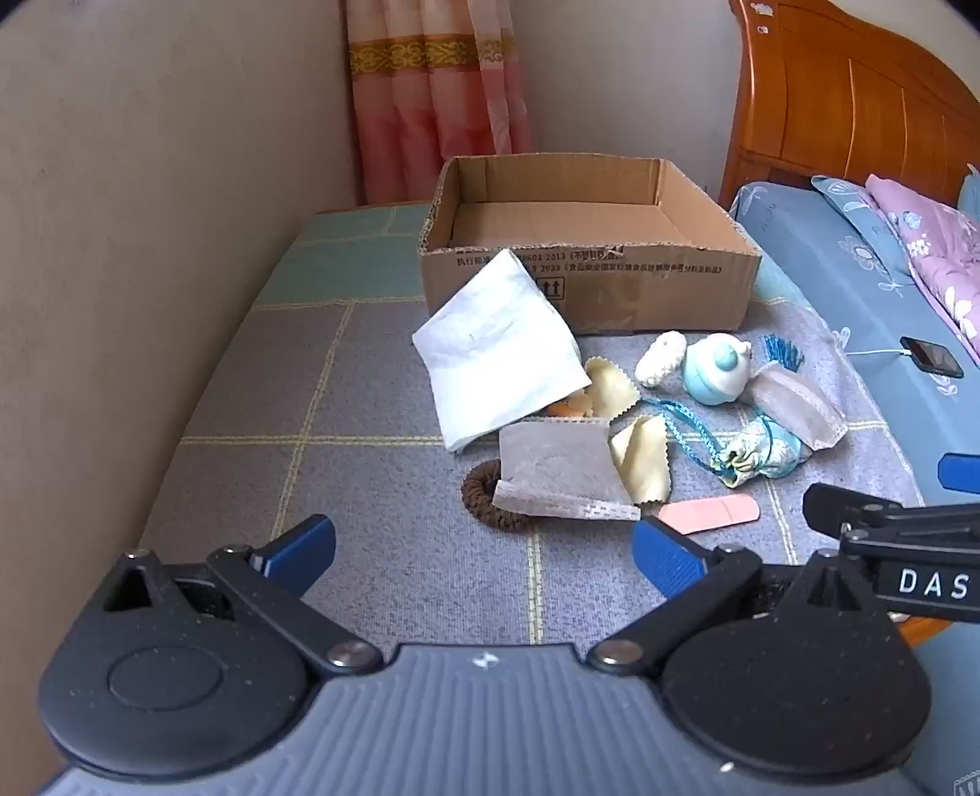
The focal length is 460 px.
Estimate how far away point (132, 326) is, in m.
0.254
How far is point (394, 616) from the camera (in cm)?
21.2
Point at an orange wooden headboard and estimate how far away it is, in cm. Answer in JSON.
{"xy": [808, 103], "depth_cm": 76.4}
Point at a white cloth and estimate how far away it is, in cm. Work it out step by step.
Pixel: (498, 352)
Opposite edges: (429, 375), (557, 312)
Size in the image = sqrt((557 - 429)^2 + (375 - 312)^2) = 143 px
Actual size: about 9.8 cm
Distance from the camera = focal length * actual size / size in the image = 460 * 9.8 / 143 = 31.5 cm
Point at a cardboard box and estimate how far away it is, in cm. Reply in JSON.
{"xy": [628, 247], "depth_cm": 28.5}
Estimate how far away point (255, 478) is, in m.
0.272
